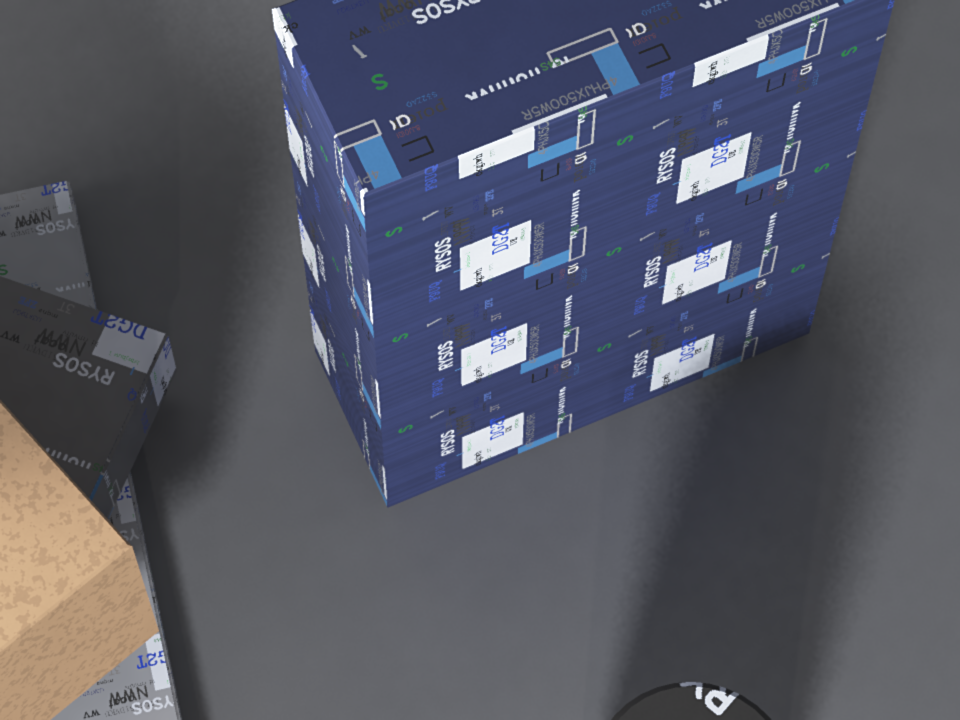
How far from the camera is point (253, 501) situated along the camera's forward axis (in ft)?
3.146

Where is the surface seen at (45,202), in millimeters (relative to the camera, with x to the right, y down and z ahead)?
(-151, -55, 988)

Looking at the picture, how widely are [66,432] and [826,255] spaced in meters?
0.254

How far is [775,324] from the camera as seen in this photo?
3.157 ft

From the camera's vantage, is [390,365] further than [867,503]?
No

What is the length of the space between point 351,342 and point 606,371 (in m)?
0.096

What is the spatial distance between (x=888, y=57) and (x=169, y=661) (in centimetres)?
34.0

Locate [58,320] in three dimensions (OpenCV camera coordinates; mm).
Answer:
(-139, -13, 938)

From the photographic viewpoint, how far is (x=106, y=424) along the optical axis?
0.923 metres

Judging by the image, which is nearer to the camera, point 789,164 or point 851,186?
point 789,164

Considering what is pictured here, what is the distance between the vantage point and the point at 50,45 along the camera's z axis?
103.1cm

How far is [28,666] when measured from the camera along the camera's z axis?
0.834 m

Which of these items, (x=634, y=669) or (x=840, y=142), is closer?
(x=840, y=142)

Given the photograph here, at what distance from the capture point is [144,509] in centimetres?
95.8

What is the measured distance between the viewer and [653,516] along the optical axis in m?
0.957

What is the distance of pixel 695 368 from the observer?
96.6 centimetres

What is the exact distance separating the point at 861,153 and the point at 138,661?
31.4 cm
